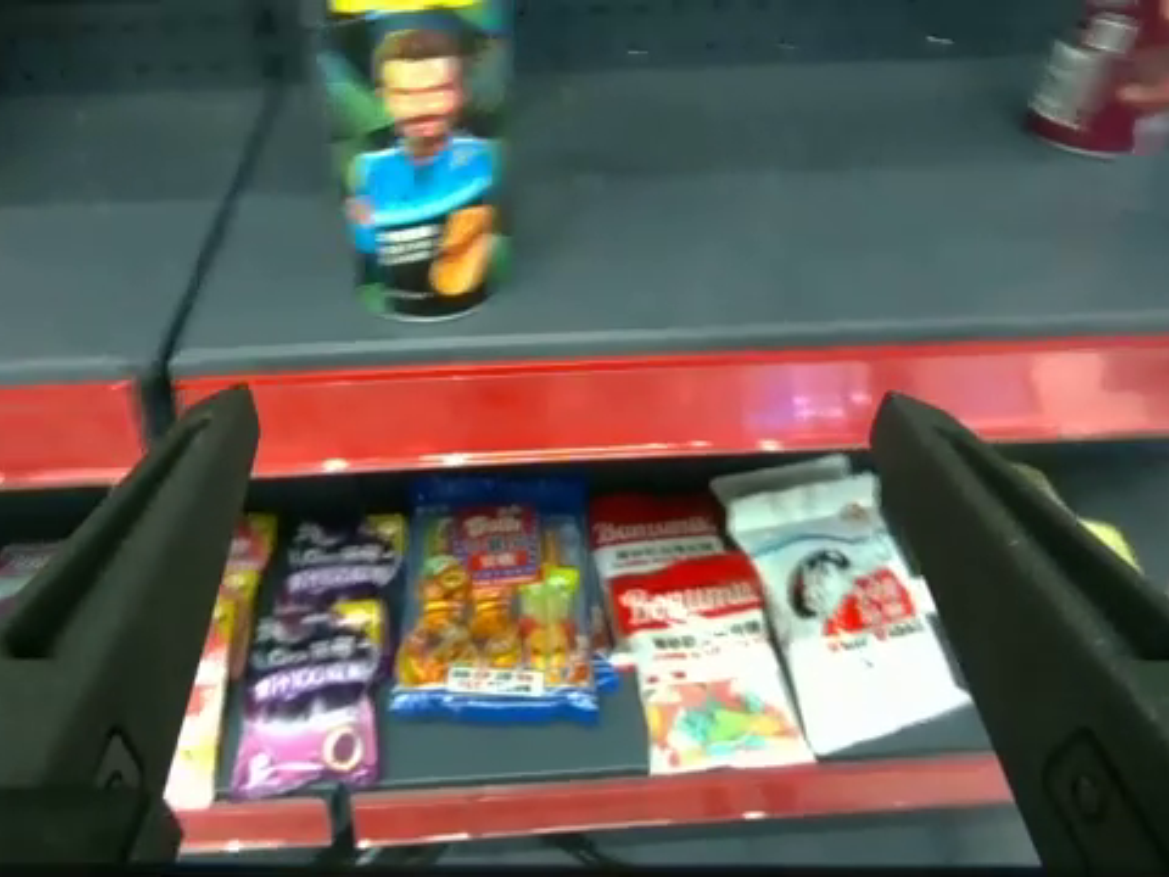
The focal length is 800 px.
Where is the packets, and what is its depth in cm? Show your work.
Location: (490, 607)
Edges: (407, 600), (597, 600)
Size in pixels = 597 − 407 = 190 px
Actual size ≈ 16.2 cm
Depth = focal length × actual size / size in pixels = 800 × 16.2 / 190 = 68.2 cm
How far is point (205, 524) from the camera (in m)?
0.103
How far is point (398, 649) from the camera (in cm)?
67.1
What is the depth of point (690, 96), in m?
0.485
